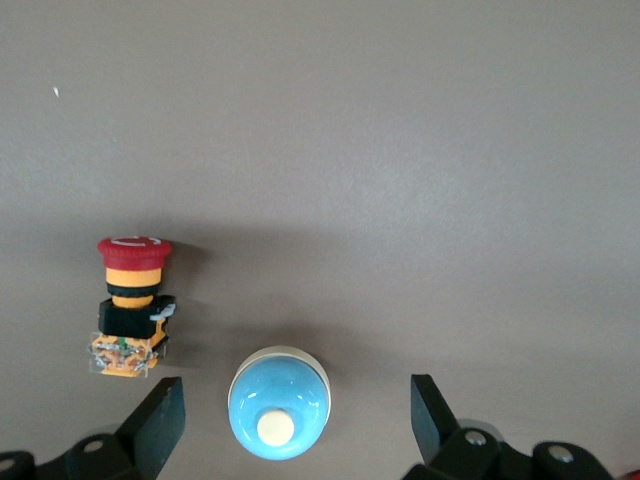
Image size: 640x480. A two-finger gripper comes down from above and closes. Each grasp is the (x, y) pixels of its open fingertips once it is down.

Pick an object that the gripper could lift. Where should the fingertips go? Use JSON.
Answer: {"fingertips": [[214, 382], [346, 406]]}

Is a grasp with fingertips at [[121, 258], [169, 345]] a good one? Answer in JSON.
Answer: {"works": false, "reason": "finger_hits_object"}

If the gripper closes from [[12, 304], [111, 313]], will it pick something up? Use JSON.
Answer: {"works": false, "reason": "finger_hits_object"}

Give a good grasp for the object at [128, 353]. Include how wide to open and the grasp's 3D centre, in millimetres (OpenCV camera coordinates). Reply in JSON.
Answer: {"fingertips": [[96, 294], [194, 309]], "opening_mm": 61, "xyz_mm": [-108, 37, 236]}

